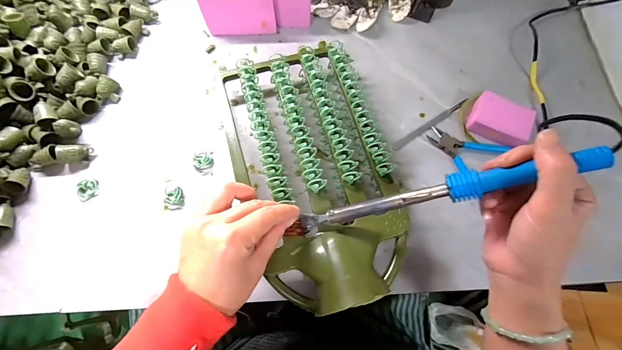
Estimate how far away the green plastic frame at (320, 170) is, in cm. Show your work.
Endpoints: (280, 55), (355, 307)
Real span ≈ 32.7 cm
Apparent span = √((355 - 280)² + (307 - 55)²) = 263 px
Focal length ≈ 290 px
Distance = focal length · real span / apparent span = 290 · 32.7 / 263 = 36.1 cm
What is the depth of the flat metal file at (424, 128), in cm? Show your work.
Endpoints: (392, 149), (466, 99)
Real span ≈ 13.0 cm
Apparent span = √((466 - 392)² + (149 - 99)²) = 89 px
Distance = focal length · real span / apparent span = 290 · 13.0 / 89 = 42.4 cm
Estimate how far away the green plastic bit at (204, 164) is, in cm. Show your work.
Endpoints: (203, 151), (203, 174)
Real span ≈ 3.1 cm
Apparent span = 174 - 151 = 23 px
Distance = focal length · real span / apparent span = 290 · 3.1 / 23 = 39.1 cm
